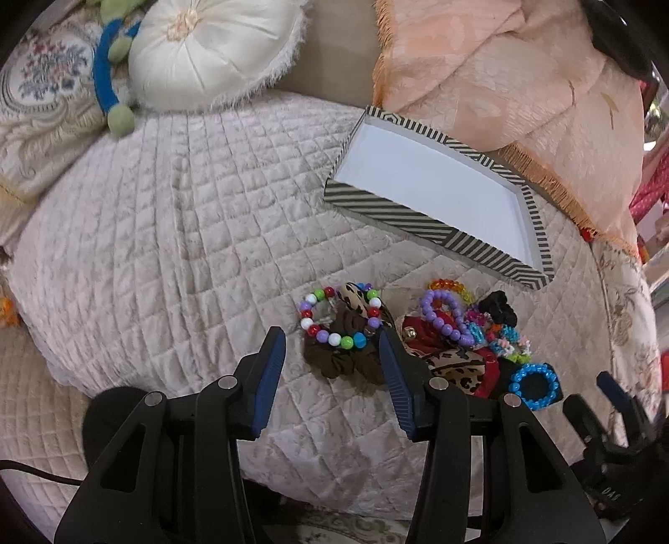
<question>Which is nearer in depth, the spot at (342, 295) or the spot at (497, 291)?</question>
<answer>spot at (342, 295)</answer>
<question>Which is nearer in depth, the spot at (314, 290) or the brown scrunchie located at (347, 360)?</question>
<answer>brown scrunchie located at (347, 360)</answer>
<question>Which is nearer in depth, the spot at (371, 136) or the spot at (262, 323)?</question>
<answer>spot at (262, 323)</answer>
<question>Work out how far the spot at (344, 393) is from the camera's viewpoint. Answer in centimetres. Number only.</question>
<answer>19.2</answer>
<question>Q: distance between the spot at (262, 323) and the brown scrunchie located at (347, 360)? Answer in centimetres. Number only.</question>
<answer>7.7</answer>
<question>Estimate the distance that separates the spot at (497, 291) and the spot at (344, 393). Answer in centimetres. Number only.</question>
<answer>22.5</answer>
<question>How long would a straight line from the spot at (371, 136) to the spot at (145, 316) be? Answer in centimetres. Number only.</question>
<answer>39.9</answer>
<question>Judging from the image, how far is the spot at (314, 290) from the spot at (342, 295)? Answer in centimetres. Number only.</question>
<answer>3.7</answer>
